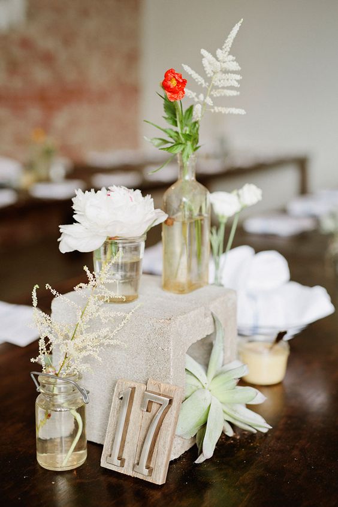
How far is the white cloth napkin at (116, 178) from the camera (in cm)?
422.3
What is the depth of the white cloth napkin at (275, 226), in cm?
295.5
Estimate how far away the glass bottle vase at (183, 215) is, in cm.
107.9
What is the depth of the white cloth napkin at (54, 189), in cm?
362.7
